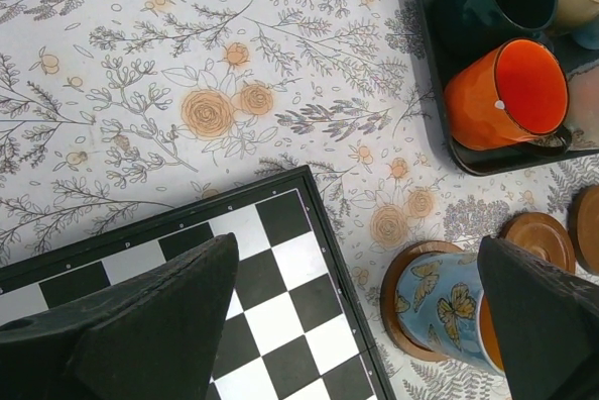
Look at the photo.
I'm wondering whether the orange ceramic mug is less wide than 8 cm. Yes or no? no
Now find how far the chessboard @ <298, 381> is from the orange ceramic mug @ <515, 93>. Roughly 33 cm in a straight line.
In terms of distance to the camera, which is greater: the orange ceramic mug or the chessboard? Probably the orange ceramic mug.
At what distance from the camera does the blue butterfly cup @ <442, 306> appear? The blue butterfly cup @ <442, 306> sits about 31 cm away.
